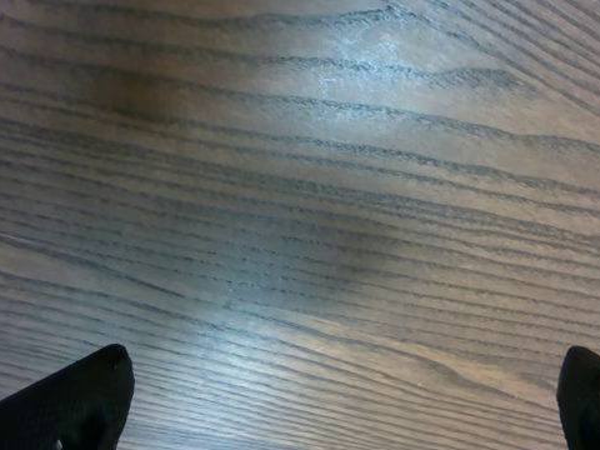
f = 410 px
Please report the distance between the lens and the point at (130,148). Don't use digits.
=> six inches
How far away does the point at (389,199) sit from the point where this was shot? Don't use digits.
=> six inches
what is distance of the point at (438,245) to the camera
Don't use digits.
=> seven inches
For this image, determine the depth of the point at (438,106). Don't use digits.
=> six inches
